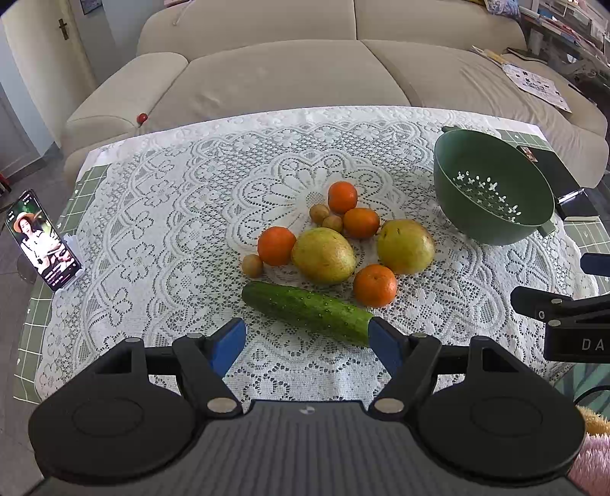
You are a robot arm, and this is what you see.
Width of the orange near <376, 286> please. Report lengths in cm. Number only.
4.7

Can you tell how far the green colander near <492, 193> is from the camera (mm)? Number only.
396

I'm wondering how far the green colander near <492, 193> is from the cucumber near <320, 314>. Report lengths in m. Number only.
0.361

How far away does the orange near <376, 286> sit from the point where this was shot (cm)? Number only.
28.6

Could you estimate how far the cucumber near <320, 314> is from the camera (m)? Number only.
0.271

